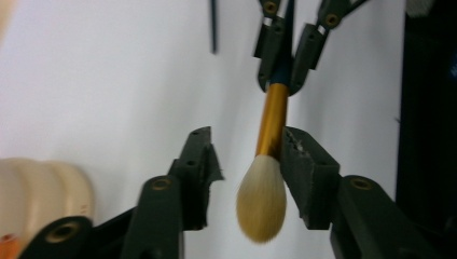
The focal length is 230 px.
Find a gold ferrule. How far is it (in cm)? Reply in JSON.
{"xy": [275, 108], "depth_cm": 11.8}
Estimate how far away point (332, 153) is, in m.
0.20
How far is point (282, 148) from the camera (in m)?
0.10
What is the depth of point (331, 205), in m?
0.08
